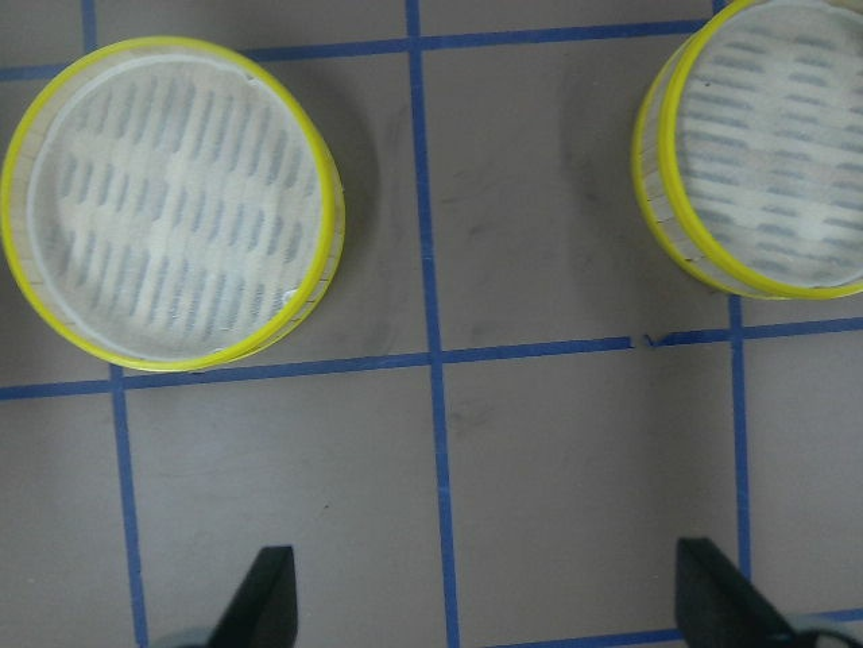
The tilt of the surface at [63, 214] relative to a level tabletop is 16°.
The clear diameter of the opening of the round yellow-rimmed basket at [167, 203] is 207 millimetres.
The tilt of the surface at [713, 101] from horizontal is 0°.
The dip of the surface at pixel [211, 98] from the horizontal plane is 11°.
